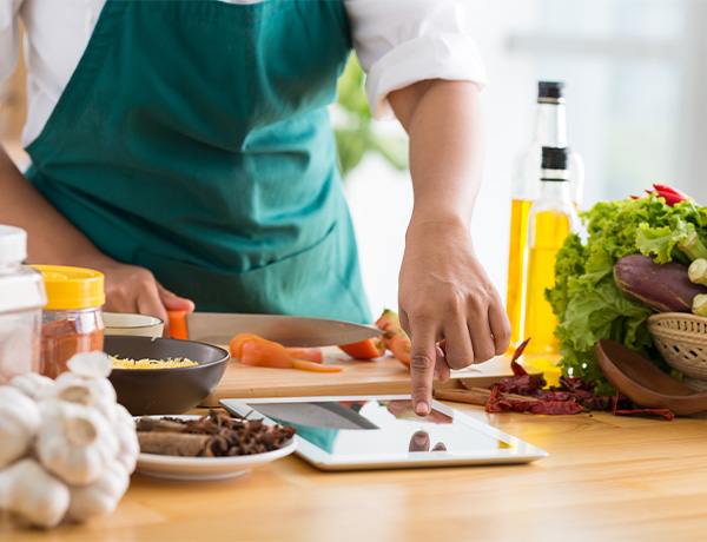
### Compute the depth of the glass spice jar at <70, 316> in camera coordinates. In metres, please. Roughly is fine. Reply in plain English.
I'd estimate 1.2 meters.

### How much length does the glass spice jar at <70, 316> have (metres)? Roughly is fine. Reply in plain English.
Best guess, 0.1 meters.

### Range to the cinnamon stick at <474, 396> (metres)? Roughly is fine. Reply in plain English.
It's about 1.5 meters away.

